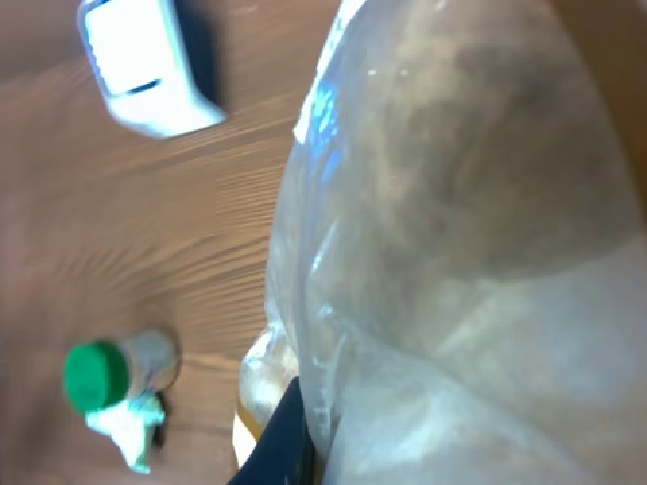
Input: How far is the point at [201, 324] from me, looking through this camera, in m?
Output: 0.452 m.
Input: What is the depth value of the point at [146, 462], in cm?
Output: 49.5 cm.
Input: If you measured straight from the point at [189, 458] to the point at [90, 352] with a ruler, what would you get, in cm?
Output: 15.6 cm.
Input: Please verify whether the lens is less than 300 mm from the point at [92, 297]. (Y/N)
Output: N.
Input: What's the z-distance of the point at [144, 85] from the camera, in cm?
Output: 39.8 cm.
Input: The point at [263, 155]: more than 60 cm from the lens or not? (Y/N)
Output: N.
